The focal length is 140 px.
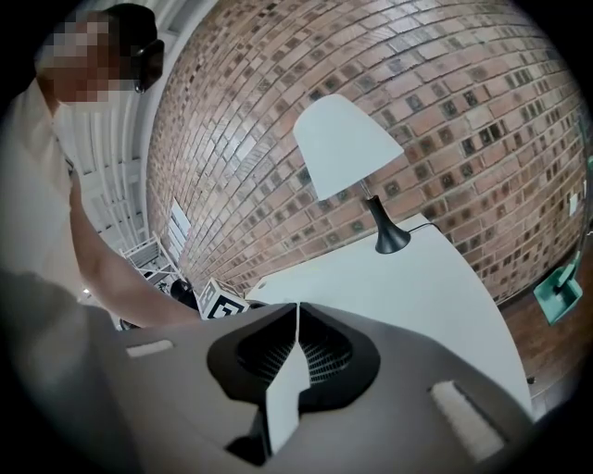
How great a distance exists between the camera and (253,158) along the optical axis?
0.50 metres

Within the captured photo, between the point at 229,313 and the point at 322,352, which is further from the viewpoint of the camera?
the point at 229,313

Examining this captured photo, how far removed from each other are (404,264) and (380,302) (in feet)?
0.33

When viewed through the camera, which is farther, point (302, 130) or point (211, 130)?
point (211, 130)

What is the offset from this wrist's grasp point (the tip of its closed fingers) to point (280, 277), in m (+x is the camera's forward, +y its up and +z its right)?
(0.529, -0.143, -0.072)

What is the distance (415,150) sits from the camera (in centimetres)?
28.4

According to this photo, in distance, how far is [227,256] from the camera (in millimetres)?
896

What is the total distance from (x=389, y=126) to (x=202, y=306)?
2.021 ft

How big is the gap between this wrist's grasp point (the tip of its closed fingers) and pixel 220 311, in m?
0.19

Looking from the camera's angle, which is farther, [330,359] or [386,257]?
[386,257]

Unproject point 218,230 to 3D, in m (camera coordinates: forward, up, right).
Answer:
(0.811, 0.028, -0.496)

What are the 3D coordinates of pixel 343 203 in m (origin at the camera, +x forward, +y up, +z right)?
(0.444, 0.107, 0.152)

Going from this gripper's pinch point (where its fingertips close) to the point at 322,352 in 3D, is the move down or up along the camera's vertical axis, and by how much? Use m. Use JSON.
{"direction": "down", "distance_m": 0.024}

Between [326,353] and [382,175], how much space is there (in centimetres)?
44.5

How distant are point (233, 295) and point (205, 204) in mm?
754

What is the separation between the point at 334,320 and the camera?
76mm

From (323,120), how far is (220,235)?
0.84 meters

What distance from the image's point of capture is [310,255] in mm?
594

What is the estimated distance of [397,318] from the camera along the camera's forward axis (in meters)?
0.16

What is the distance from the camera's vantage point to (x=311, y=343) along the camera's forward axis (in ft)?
0.28

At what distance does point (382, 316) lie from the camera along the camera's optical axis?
18.6 centimetres

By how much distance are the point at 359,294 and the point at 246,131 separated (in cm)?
65.4

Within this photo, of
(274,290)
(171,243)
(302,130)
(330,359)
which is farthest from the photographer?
(171,243)

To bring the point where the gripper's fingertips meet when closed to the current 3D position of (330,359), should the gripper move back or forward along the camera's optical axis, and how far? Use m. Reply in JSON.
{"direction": "back", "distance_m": 0.038}

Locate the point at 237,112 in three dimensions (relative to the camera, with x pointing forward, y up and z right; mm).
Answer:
(433, 500, -241)

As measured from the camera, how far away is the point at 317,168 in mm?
267

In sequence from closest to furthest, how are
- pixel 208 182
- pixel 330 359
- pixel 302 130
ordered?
1. pixel 330 359
2. pixel 302 130
3. pixel 208 182
